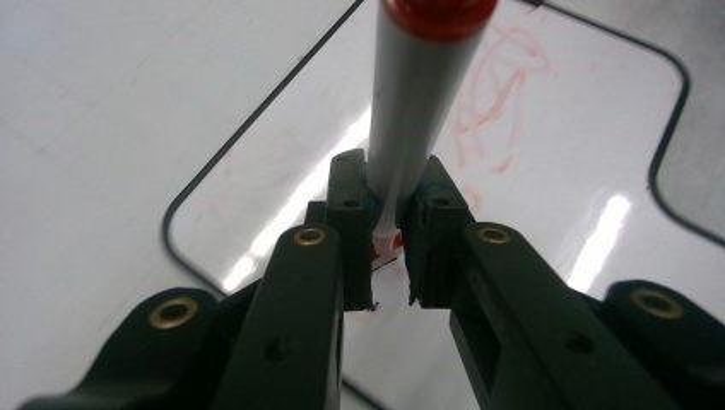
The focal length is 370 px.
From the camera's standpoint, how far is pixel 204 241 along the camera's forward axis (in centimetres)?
14.8

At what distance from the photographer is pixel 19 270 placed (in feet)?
0.483

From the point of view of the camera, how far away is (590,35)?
0.187 m

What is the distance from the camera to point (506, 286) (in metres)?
0.062

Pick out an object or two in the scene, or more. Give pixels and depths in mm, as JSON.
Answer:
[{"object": "red marker", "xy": [419, 111], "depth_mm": 62}]

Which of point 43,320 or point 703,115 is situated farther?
point 703,115

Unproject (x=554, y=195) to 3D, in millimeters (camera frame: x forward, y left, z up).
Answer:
(153, -79, 4)

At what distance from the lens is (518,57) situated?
181 millimetres

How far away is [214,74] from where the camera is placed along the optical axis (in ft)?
0.599

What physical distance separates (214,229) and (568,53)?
0.607 feet

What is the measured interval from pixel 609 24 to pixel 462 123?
0.105 meters

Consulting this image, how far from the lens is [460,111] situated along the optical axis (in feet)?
0.554

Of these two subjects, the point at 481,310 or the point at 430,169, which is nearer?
the point at 481,310

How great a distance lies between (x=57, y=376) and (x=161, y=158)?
0.300 ft

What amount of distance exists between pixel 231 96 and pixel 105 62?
0.071 m

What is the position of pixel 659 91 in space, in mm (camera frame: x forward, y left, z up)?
(173, -139, 54)

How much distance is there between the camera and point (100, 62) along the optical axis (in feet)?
0.613

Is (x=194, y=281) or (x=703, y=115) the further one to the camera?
(x=703, y=115)
